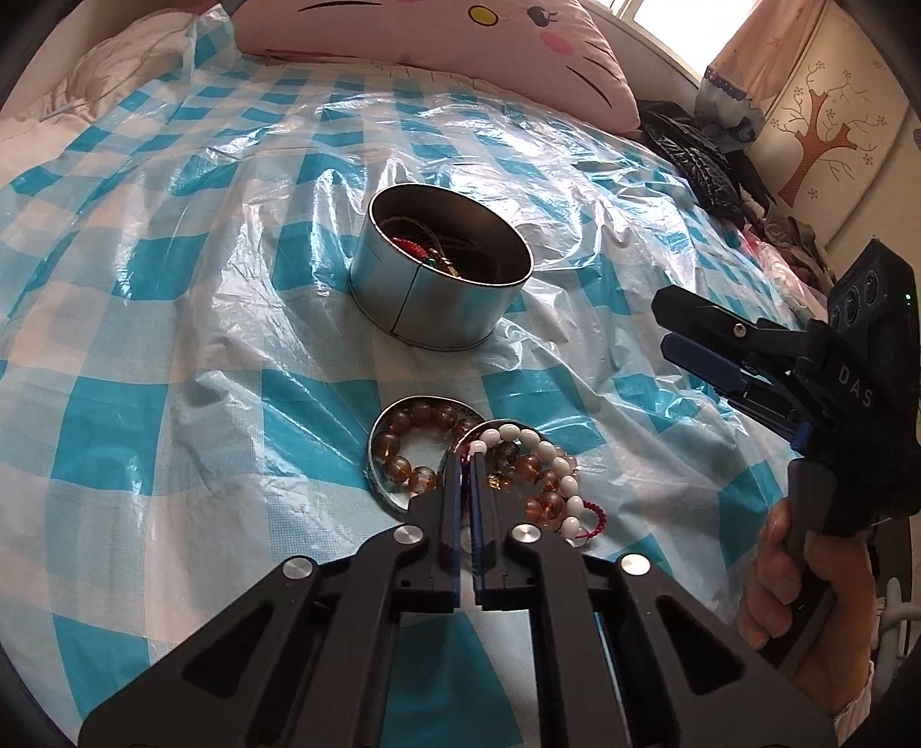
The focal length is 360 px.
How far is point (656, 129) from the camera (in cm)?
75.0
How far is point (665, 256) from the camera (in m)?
0.361
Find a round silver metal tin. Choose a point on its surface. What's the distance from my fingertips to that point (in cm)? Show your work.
Where the fingertips would meet: at (457, 467), depth ≈ 13.1 cm
Round silver metal tin: at (426, 305), depth ≈ 16.9 cm
Ahead = object depth - fingertip depth = 16.9 - 13.1 = 3.8 cm
Right of the fingertips ≈ -1.5 cm
Down from the fingertips ≈ -6.8 cm
Distance = √(ahead² + right² + down²) = √(3.8² + (-1.5)² + (-6.8)²) = 7.9 cm
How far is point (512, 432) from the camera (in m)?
0.156
